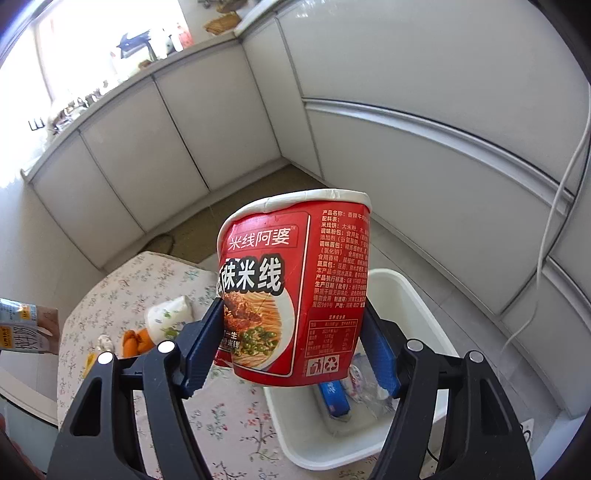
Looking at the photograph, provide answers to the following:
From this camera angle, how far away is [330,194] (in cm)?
9.6

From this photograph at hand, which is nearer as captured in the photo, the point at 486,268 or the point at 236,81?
the point at 486,268

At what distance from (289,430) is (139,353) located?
286 mm

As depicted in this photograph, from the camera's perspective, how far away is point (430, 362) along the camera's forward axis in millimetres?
59

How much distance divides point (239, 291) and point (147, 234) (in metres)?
1.165

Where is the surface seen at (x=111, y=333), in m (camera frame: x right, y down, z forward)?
(-0.391, 0.196, 0.353)

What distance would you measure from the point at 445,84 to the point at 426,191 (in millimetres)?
226

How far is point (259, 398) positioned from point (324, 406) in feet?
0.713

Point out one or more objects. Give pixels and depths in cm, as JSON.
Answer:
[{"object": "blue packet", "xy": [334, 401], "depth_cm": 34.4}, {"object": "red noodle cup", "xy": [295, 287], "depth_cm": 8.8}, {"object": "white bin", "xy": [406, 295], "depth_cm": 27.4}]

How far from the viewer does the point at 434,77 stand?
0.224 metres

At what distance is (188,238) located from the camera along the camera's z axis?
38.47 inches

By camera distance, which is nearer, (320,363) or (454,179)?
(320,363)

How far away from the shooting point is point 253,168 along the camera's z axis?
3.553 feet

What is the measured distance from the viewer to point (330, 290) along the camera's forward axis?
0.289 ft

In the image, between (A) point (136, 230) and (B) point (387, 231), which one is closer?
(B) point (387, 231)

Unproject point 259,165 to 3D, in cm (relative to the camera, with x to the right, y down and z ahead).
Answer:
(-15.8, -39.5, 108.5)

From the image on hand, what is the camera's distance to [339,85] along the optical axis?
0.435 meters

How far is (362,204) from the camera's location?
0.098 metres
